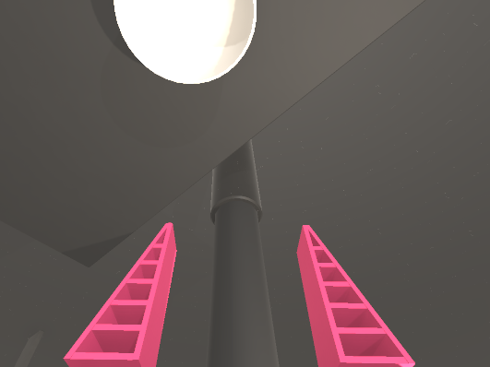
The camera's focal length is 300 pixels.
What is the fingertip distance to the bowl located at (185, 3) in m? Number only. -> 0.321
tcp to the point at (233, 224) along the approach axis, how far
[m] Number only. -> 0.233
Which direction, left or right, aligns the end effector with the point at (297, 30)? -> right
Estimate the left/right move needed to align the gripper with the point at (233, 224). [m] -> 0.002 to the left
